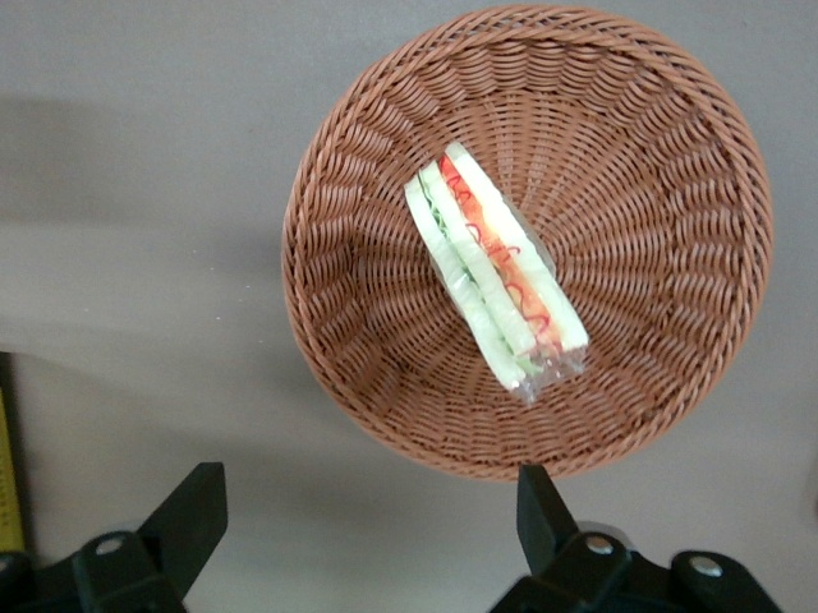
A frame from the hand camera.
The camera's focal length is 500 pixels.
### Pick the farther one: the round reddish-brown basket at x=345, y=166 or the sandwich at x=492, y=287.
The round reddish-brown basket.

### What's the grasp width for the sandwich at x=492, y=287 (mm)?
54 mm.

